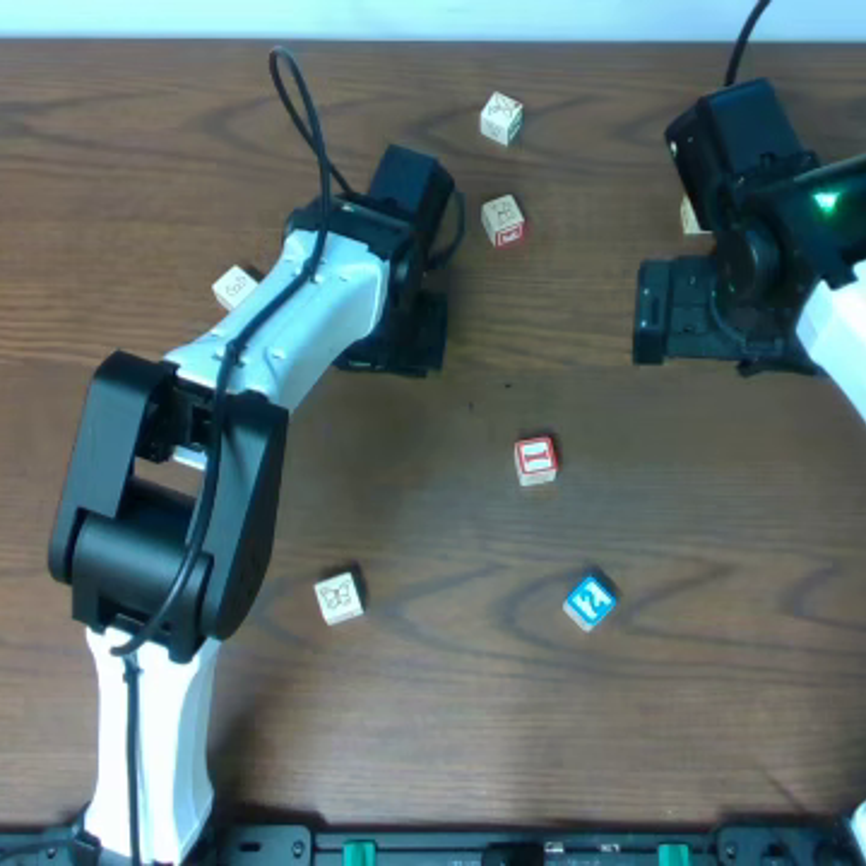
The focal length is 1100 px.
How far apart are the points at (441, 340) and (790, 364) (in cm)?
29.3
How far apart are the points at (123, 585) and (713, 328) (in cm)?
37.1
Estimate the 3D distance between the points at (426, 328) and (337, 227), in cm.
19.8
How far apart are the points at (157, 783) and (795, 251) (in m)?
0.45
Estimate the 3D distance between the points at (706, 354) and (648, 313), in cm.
5.0
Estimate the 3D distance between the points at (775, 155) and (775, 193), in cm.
6.8
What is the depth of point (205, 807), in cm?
69.1
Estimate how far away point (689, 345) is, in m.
0.68
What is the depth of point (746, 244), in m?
0.51
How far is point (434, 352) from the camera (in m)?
0.86
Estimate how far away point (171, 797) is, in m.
0.64
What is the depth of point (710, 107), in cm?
57.1
